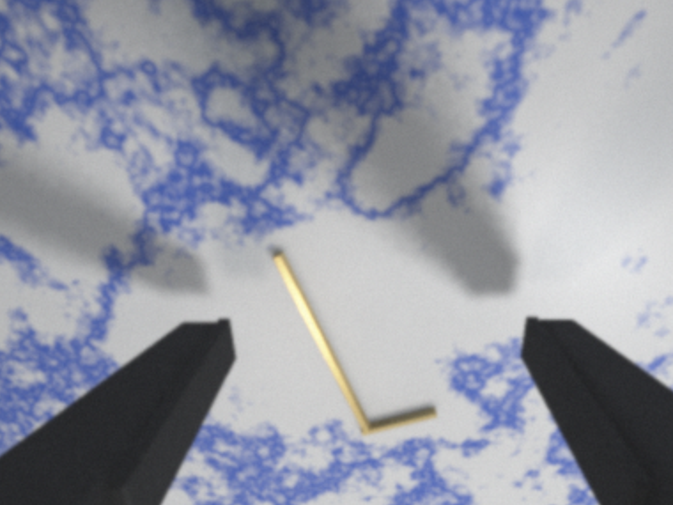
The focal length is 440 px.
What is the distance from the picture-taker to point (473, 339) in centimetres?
10.7

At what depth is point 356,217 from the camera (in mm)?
96

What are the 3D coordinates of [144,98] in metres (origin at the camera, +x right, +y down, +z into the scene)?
(-0.037, -0.030, 0.091)

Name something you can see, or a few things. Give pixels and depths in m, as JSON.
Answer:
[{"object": "hex key", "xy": [335, 362], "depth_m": 0.111}]

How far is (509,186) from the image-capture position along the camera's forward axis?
90 mm

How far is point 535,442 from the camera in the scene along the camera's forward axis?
0.119m

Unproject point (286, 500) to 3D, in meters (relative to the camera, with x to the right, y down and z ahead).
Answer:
(-0.016, 0.080, 0.139)

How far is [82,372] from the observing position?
123 millimetres

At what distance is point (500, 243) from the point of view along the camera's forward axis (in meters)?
0.095

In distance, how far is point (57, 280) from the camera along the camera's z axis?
0.364 feet

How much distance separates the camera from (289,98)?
8.8 cm
